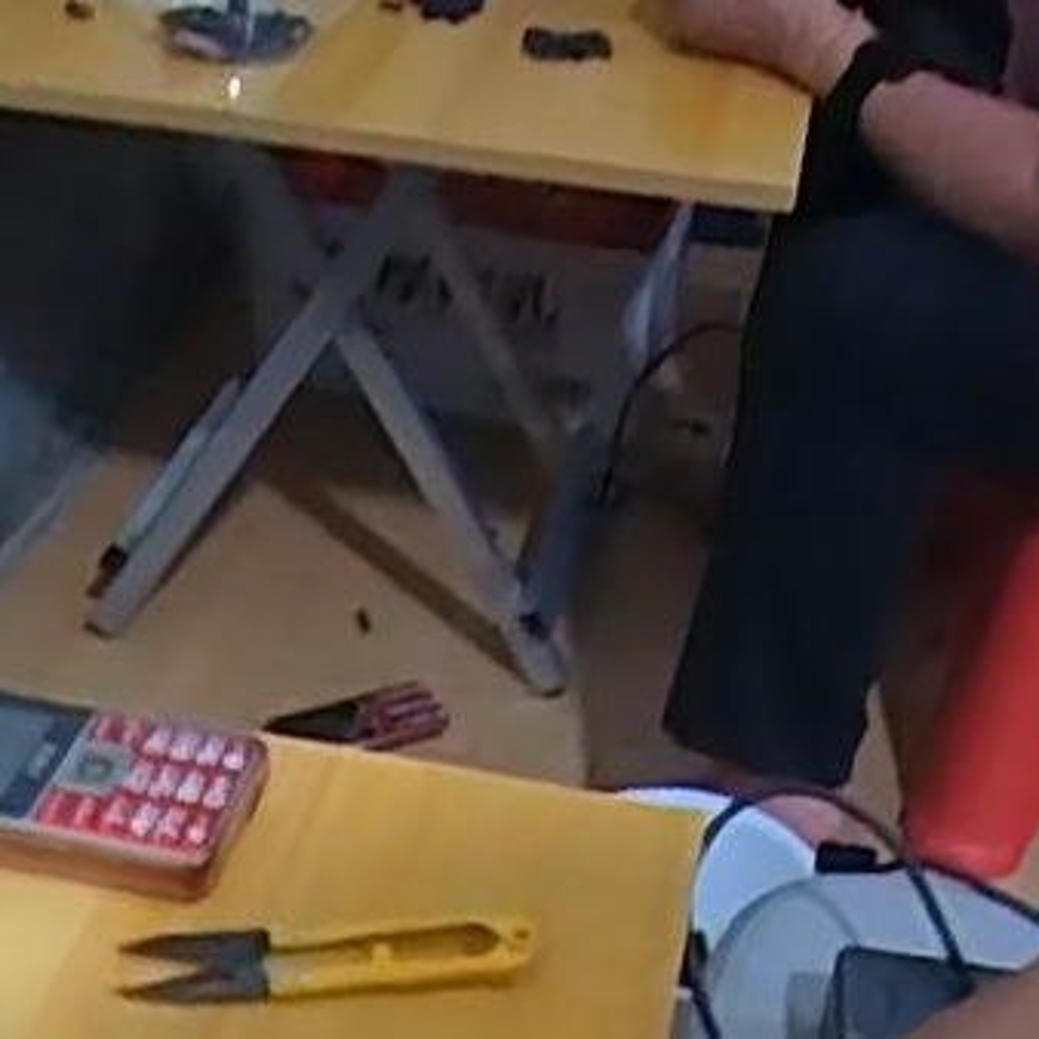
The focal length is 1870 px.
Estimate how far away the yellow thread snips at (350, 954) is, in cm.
48.9
